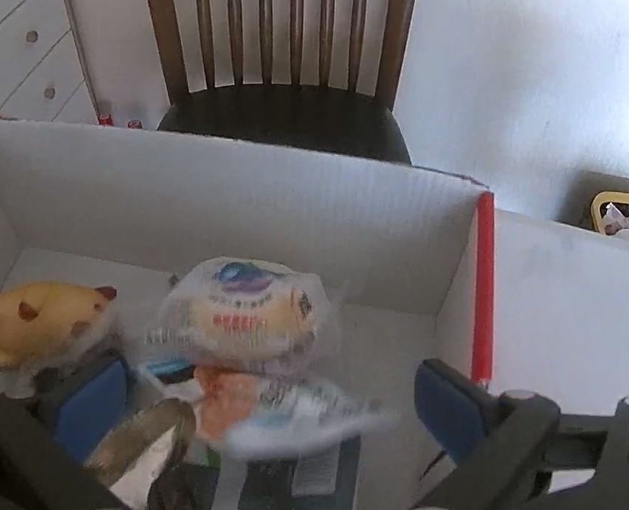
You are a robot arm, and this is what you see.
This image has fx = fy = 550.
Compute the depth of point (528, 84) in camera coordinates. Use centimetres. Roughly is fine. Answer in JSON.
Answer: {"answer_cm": 97}
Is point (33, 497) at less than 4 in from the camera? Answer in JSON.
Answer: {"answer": true}
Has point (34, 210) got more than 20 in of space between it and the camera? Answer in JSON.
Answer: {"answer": false}
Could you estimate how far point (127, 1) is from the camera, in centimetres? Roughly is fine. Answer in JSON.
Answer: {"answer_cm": 96}
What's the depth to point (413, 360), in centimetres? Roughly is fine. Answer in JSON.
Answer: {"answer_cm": 30}
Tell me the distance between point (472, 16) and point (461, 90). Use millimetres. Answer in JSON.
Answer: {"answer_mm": 164}
